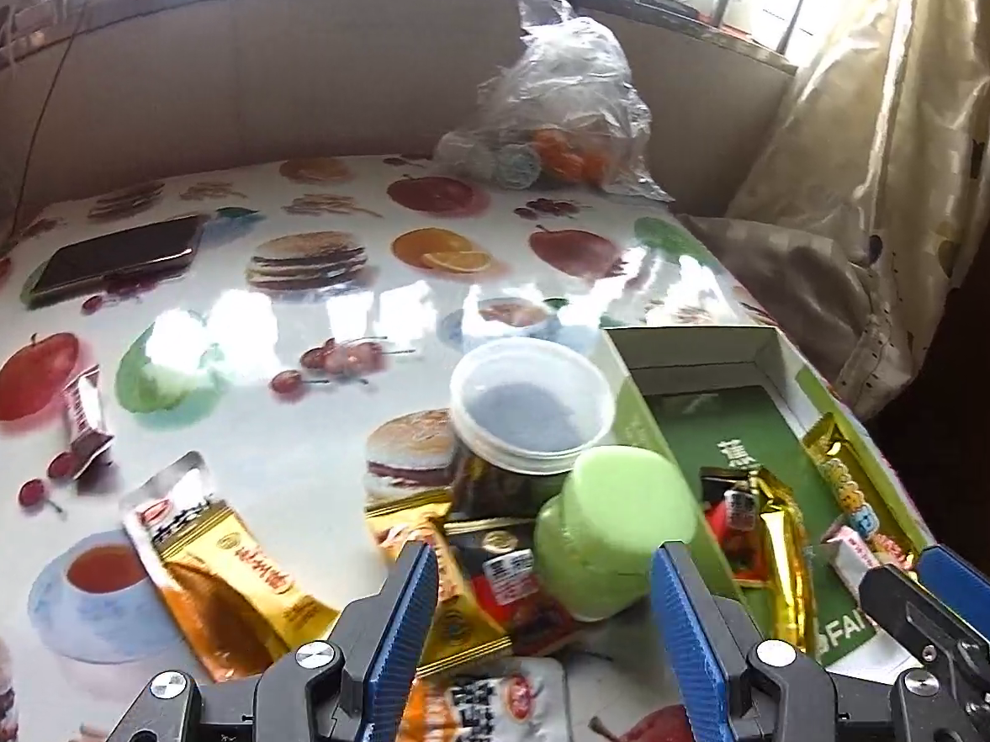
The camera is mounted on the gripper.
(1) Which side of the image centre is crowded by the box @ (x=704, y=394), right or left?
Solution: Right.
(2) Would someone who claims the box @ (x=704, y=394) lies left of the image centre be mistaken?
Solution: Yes.
